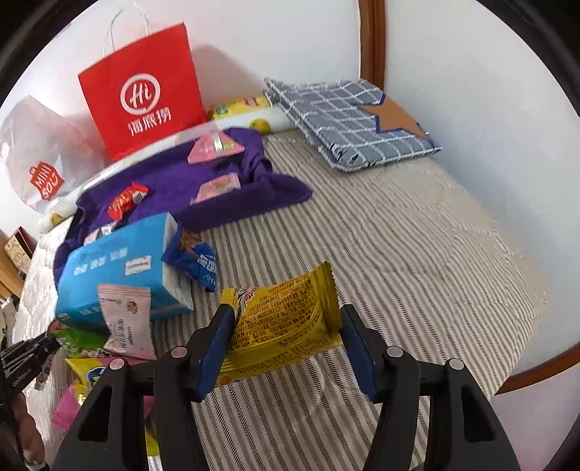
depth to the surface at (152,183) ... 319 mm
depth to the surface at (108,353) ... 134 mm
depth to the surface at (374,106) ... 381 mm
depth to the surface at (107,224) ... 269 mm
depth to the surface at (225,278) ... 208 mm
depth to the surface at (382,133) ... 332 mm
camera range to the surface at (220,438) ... 120 mm
